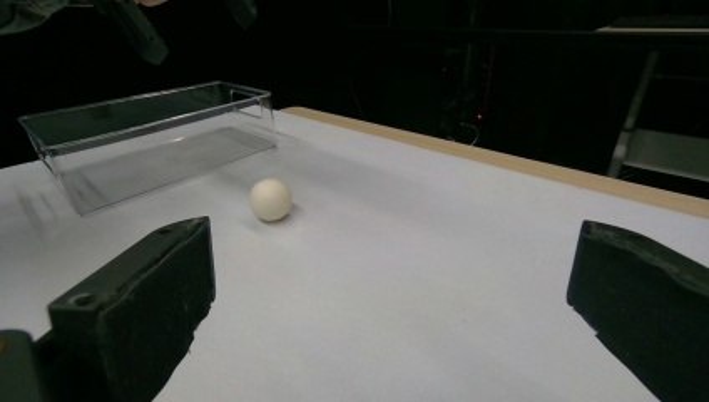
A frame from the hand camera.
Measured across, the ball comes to 38 millimeters.
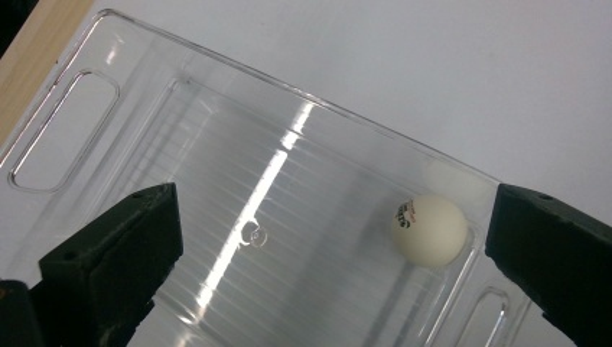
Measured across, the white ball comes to 38 millimeters.
